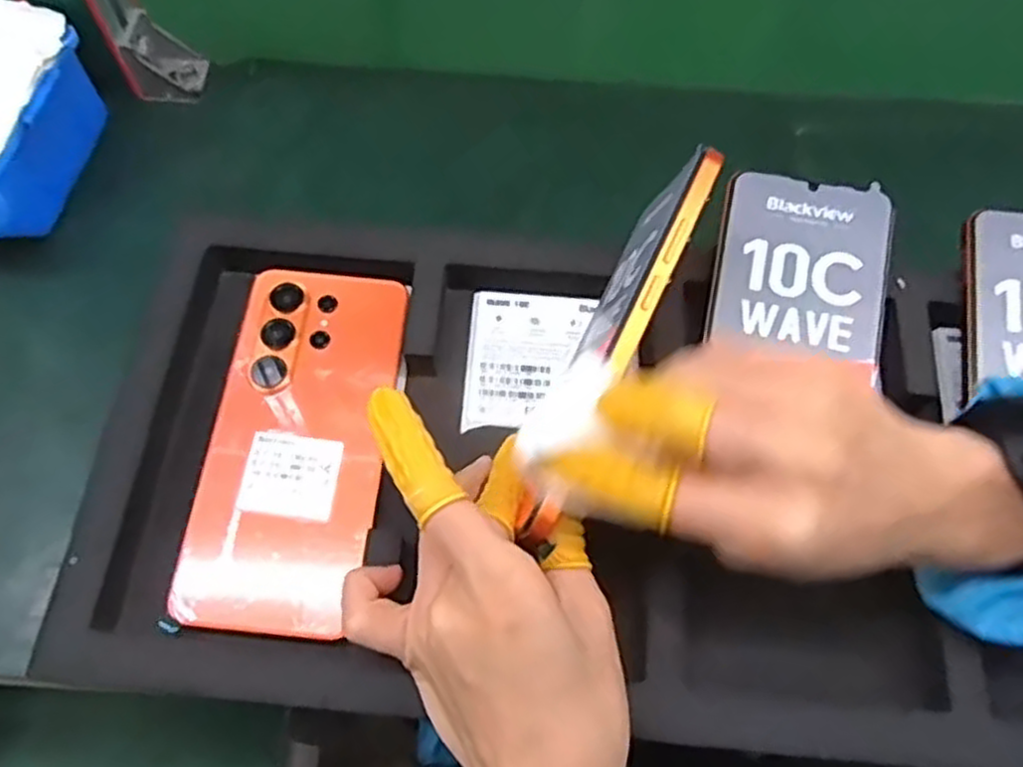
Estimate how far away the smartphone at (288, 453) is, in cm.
34.5
